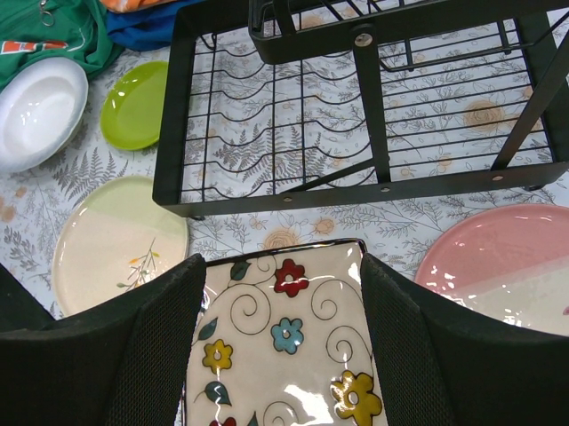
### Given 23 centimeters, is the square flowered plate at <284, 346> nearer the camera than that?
no

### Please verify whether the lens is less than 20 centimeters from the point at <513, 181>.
no

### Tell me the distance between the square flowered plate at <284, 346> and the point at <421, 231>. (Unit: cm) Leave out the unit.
18.3

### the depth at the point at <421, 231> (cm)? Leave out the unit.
35.8

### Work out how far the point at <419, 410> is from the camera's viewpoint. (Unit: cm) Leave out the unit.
8.2

